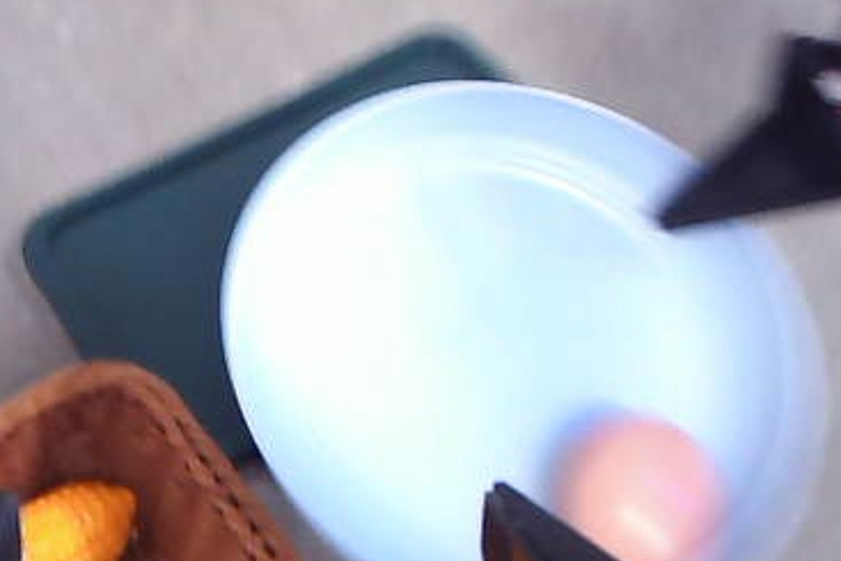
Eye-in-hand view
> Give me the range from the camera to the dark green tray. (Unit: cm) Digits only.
50.8
